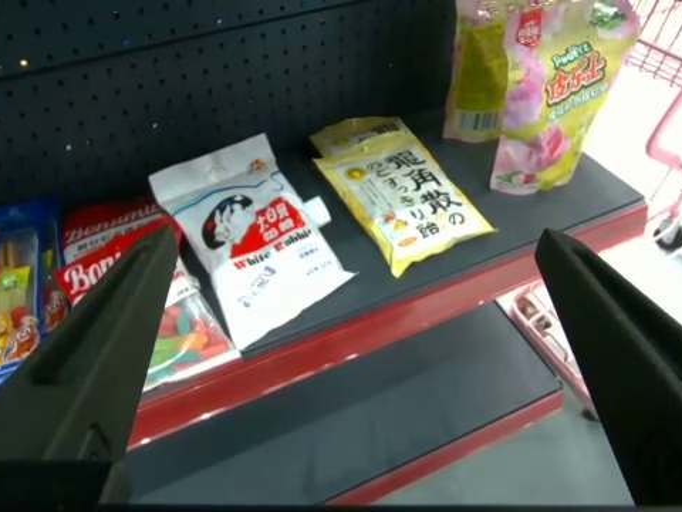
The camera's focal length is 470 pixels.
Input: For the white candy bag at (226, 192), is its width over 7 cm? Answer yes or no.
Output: Yes
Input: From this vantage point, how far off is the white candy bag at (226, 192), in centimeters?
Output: 50 cm
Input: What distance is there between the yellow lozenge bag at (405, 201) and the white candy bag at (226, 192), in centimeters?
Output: 20 cm
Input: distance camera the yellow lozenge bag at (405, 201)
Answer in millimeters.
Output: 521 mm
